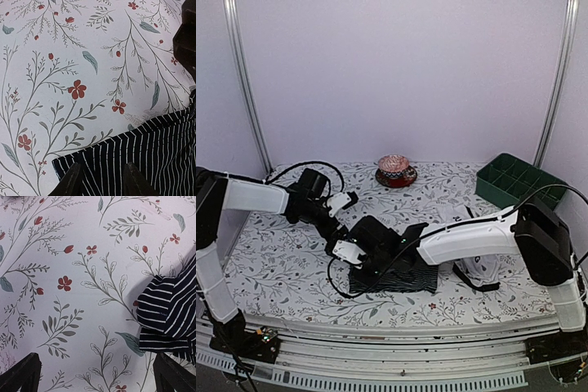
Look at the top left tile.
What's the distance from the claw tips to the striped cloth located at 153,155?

2.6 inches

